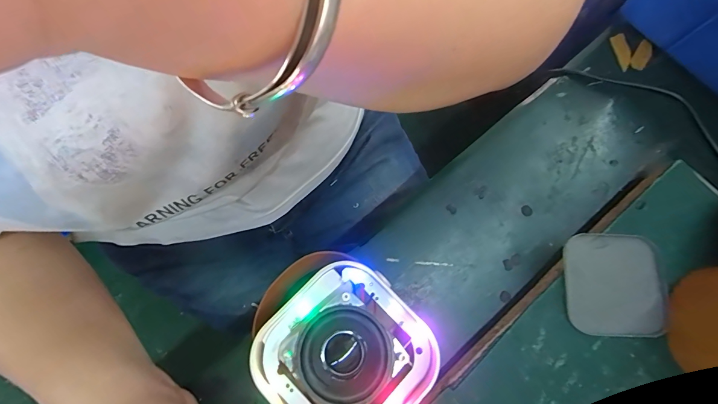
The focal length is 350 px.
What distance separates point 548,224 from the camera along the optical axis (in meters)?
0.269

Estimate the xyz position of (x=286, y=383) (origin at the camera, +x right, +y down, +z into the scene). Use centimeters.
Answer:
(-4.1, 10.4, 19.8)

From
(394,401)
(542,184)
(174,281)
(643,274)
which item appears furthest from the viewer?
(174,281)

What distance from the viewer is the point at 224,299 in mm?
376

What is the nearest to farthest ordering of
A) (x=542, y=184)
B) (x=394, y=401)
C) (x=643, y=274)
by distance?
1. (x=394, y=401)
2. (x=643, y=274)
3. (x=542, y=184)

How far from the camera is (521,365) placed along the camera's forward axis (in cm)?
22.4

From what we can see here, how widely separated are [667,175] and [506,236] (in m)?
0.120

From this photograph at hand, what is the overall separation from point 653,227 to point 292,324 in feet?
0.831

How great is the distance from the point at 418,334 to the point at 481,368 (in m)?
0.055

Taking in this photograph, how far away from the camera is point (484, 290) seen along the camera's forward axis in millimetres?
258

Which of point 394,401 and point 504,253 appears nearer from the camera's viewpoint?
point 394,401

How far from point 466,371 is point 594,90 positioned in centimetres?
25.4

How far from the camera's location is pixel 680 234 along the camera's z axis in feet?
0.777

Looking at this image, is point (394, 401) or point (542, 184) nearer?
point (394, 401)

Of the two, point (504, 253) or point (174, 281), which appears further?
point (174, 281)

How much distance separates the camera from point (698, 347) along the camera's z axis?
21.1cm

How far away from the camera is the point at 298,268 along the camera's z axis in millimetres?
251

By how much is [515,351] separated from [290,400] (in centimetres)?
14.4

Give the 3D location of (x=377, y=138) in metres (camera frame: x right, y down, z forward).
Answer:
(0.021, -0.072, 0.396)

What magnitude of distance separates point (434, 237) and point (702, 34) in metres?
0.270

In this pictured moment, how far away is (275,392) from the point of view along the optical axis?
19.5cm

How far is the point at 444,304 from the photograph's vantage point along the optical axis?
0.836 ft

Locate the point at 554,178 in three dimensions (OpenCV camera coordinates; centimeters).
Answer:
(15.7, -1.9, 27.7)
